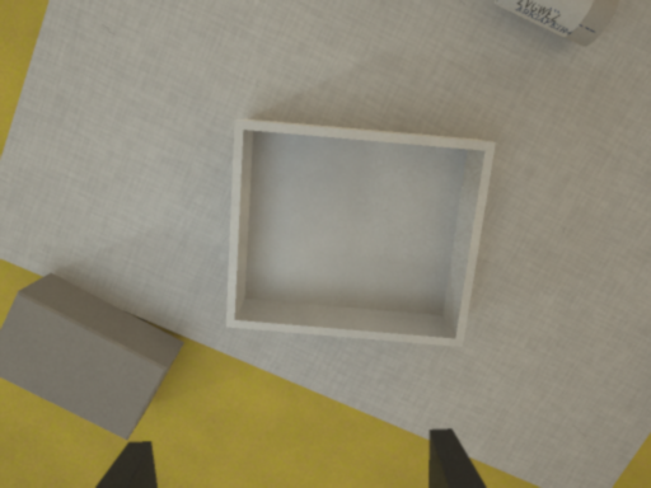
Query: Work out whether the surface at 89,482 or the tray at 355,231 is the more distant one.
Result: surface at 89,482
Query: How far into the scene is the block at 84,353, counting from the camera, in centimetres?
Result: 27.6
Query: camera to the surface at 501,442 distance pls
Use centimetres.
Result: 32.5
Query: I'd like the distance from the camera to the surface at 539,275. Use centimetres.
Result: 29.8
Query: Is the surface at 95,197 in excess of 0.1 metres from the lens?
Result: Yes
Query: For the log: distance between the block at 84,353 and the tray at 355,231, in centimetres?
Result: 15.9
